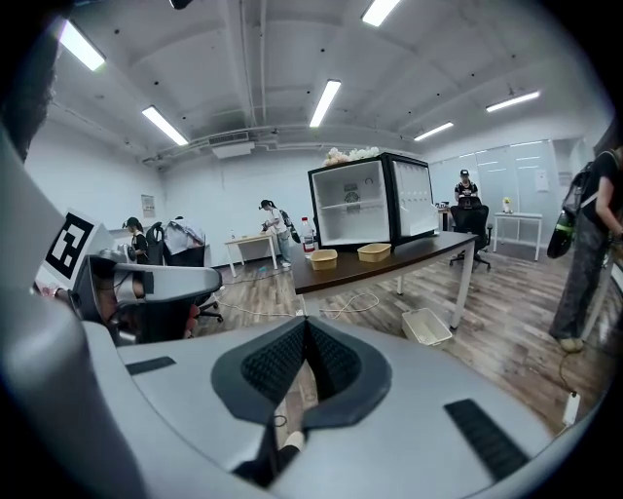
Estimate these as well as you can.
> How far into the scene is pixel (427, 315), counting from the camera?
38.6 in
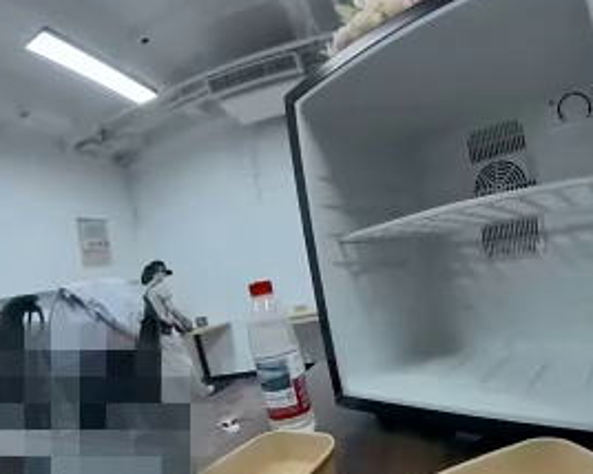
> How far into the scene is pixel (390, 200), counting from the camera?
22.0 in
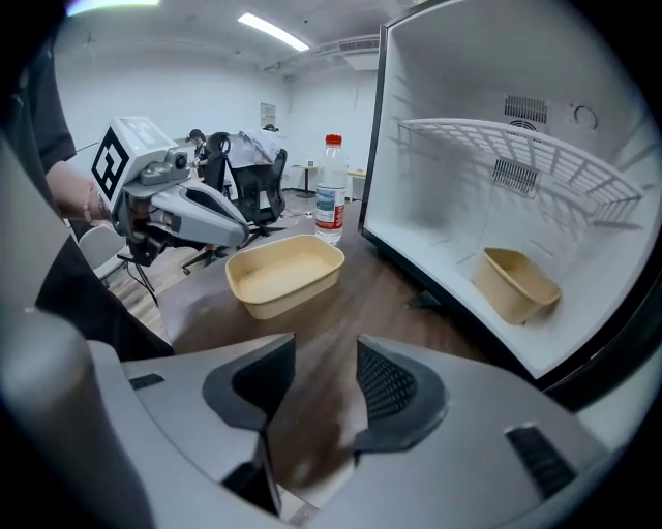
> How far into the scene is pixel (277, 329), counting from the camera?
7.2 in
